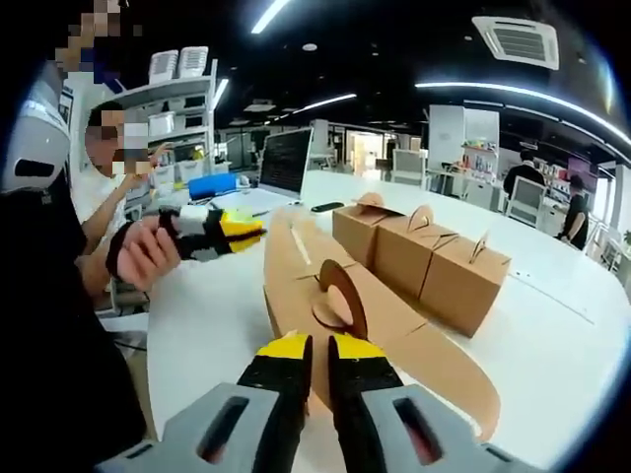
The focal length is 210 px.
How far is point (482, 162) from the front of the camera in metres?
2.534

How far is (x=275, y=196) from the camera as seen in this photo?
748 mm

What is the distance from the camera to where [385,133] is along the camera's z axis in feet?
16.221

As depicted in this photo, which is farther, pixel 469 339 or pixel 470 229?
pixel 470 229

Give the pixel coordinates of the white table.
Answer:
(552, 345)

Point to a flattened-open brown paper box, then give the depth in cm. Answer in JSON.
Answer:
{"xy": [394, 335], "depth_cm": 11.4}

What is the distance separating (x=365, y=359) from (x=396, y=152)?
283.3 cm

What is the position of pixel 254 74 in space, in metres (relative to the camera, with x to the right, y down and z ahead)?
(-1.248, -3.145, 2.934)

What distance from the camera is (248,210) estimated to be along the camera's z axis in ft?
2.005

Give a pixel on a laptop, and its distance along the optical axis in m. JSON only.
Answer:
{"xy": [284, 163], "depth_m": 0.738}

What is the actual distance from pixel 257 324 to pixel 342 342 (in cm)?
16.7

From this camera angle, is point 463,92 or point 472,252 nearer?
point 472,252

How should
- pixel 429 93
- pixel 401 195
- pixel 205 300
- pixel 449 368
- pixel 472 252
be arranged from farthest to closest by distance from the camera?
pixel 429 93 → pixel 401 195 → pixel 205 300 → pixel 472 252 → pixel 449 368

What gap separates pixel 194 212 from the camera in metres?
0.204

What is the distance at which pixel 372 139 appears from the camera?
507.2 centimetres

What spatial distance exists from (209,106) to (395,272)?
214.3cm

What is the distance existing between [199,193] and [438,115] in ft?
16.588

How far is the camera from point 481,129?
2.444 m

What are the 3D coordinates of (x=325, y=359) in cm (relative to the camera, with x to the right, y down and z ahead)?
(0.3, 6.9, 10.4)

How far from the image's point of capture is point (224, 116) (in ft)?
14.948
